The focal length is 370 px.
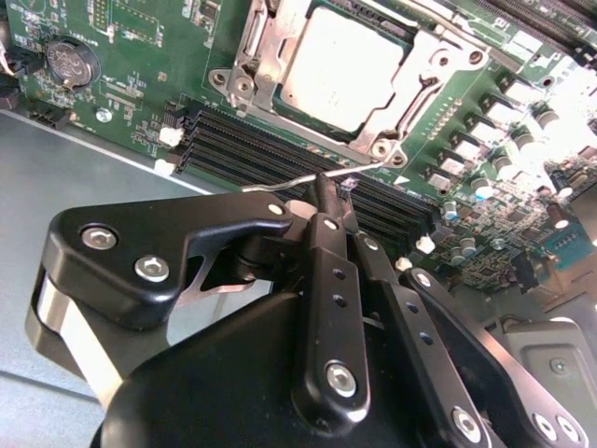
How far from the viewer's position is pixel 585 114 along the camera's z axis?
15.6 cm

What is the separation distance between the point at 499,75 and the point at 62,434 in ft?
0.681

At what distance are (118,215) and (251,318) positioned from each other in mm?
37

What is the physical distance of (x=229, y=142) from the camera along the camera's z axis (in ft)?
0.616

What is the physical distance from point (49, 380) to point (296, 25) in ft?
0.516

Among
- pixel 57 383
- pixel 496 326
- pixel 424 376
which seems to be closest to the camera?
pixel 424 376

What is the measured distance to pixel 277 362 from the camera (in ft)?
0.227

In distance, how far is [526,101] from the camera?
0.154 metres

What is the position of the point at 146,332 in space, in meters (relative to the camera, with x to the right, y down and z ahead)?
(-0.029, 0.021, 0.070)

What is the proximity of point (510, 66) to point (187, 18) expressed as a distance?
13.4cm

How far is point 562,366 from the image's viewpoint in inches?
6.68

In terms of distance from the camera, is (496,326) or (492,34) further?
(496,326)

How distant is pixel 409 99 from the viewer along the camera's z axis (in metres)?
0.156

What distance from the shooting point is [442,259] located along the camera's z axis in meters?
0.231

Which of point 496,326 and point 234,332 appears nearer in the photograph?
point 234,332

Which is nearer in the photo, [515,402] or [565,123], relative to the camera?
[515,402]

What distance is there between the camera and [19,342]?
0.131 metres

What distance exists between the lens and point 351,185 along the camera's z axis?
7.74 inches

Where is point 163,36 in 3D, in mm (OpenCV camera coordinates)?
(-58, -81, 160)

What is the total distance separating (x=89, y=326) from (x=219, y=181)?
15.1 cm

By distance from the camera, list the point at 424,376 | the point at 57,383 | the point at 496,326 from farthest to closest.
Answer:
the point at 496,326 → the point at 57,383 → the point at 424,376

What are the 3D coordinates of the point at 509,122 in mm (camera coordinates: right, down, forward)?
(94, -44, 162)

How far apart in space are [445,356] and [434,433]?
2.0 centimetres
